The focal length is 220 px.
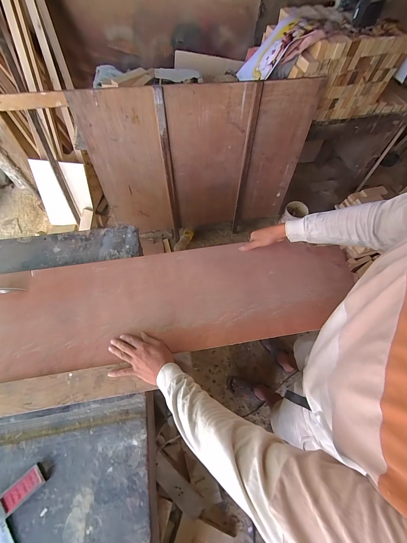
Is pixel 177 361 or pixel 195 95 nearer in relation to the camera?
pixel 177 361

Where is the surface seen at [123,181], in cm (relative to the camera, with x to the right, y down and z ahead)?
(-48.8, -54.8, 133.4)

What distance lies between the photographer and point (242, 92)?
3.411 ft

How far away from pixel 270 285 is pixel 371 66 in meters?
1.32

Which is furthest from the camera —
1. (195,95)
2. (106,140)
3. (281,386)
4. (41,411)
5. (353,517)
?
(281,386)

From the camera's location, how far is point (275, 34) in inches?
43.19

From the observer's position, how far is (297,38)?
985 millimetres

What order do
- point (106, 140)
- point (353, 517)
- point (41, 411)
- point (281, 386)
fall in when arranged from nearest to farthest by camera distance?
point (353, 517)
point (41, 411)
point (106, 140)
point (281, 386)

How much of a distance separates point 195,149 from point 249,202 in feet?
1.88

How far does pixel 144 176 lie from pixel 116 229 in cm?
72.0

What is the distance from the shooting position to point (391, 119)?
1426 millimetres

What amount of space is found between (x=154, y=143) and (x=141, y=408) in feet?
3.98

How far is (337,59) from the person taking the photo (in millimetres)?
1012

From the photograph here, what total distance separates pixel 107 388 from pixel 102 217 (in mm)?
1593

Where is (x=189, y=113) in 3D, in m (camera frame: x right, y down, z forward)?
(-0.072, -0.789, 1.090)

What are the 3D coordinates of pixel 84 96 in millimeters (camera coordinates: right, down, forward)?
(-538, -788, 981)

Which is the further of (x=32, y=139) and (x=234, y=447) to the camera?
(x=32, y=139)

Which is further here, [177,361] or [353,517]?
[177,361]

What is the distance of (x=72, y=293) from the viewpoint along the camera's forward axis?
639 mm

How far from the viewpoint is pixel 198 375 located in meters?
1.36

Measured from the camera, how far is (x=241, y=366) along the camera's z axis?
4.678 ft

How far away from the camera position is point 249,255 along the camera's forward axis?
0.69 meters

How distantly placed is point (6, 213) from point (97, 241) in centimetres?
179.7
